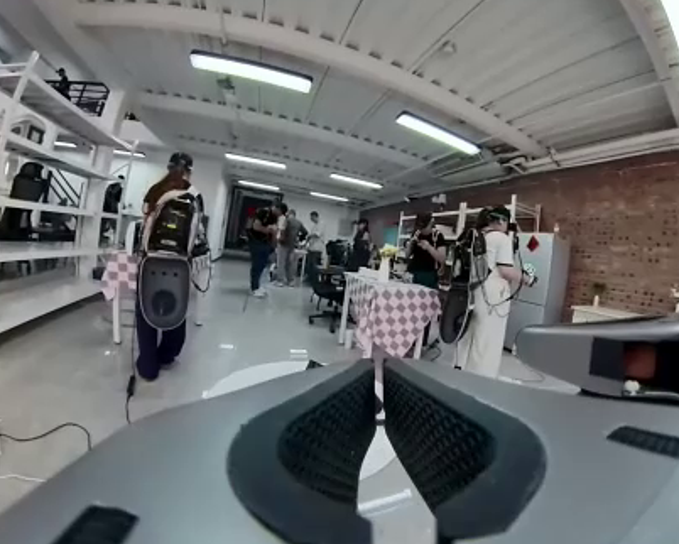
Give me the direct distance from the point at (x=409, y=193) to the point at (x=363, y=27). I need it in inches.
Straight line: 157.5 in.
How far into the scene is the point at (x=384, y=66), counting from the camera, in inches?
Looks like 78.3 in.
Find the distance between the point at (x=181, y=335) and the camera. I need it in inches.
Close to 69.6 in.
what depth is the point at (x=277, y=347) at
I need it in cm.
The depth is 255.5 cm.
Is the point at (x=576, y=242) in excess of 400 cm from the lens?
Nope.
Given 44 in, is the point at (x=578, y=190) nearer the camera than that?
Nope.
